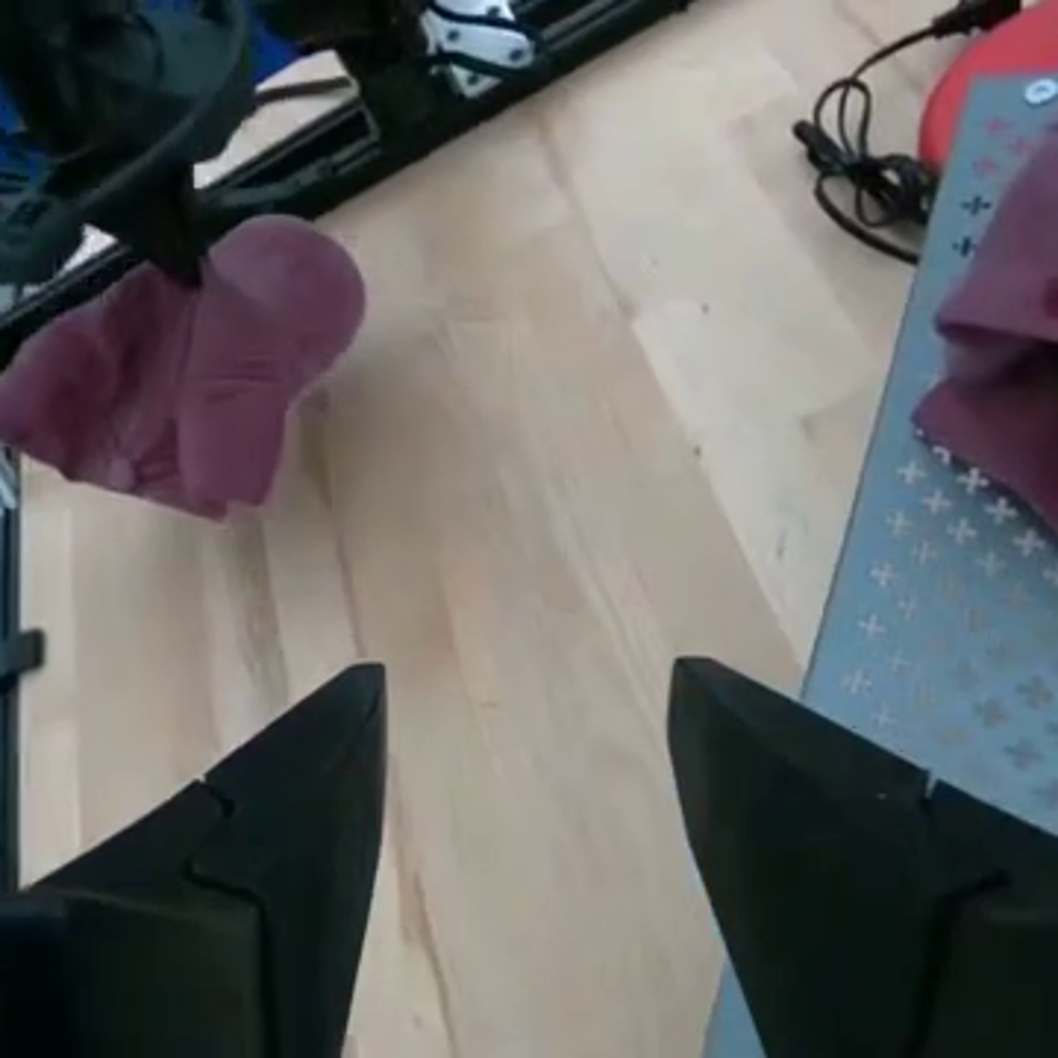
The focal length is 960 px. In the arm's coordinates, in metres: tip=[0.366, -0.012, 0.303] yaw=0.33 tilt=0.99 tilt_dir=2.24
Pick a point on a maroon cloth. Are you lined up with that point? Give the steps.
Maroon cloth: pixel (145, 392)
Where the gripper would land if lowered vertically: (844, 988)
Error right in the picture ≈ -0.277 m
Error up in the picture ≈ 0.289 m
Picture right, in the arm's axes = (cos(yaw), sin(yaw)) = (cos(0.33), sin(0.33)) = (0.946, 0.324)
Picture up, in the arm's axes = (-sin(yaw), cos(yaw)) = (-0.324, 0.946)
Move = error right · picture right + error up · picture up = -0.277 · (0.946, 0.324) + 0.289 · (-0.324, 0.946) = (-0.356, 0.184) m
Goal = tip + move = (0.366, -0.012) + (-0.356, 0.184) = (0.010, 0.172) m
Distance to move = √((-0.356)² + 0.184²) = 0.401 m
Lined up (within 0.02 m)? 0.401 ≥ 0.02, so no
